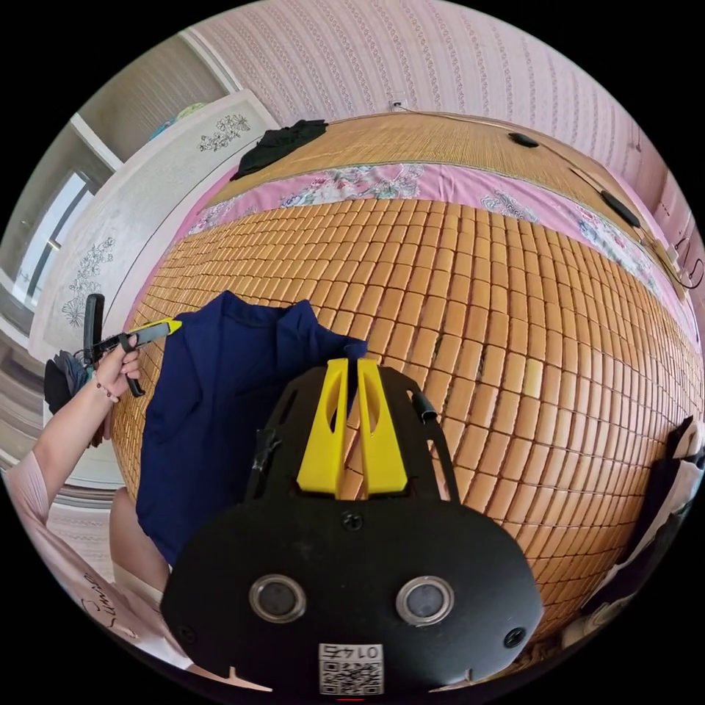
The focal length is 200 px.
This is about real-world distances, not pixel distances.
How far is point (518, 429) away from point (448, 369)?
105 millimetres

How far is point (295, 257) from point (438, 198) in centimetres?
29.9

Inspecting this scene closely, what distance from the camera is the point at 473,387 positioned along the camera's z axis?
0.659ft

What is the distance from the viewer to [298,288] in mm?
316

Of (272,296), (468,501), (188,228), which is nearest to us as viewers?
(468,501)

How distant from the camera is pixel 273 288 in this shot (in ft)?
1.099

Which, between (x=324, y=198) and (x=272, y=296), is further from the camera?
(x=324, y=198)

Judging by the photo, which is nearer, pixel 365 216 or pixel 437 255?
pixel 437 255

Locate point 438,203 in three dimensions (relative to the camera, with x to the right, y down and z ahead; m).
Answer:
(0.157, -0.289, 0.298)

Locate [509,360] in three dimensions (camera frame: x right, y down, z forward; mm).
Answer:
(178, 2, 195)

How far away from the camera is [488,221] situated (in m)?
0.261

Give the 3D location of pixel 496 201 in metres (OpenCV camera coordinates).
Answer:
(0.280, -0.307, 0.270)

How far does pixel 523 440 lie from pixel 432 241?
0.293 meters

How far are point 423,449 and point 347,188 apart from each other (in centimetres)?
55.2

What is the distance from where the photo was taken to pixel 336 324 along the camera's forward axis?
0.272 m

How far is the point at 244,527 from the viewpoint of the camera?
3.9 centimetres

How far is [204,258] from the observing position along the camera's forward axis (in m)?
0.487

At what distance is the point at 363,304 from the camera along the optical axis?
0.884 feet

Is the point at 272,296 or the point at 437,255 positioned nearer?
the point at 437,255

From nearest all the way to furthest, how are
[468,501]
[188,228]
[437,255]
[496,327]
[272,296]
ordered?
[468,501]
[496,327]
[437,255]
[272,296]
[188,228]

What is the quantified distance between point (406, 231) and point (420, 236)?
0.027m

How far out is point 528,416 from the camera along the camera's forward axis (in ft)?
0.561

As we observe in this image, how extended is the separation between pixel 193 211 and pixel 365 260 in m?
1.251
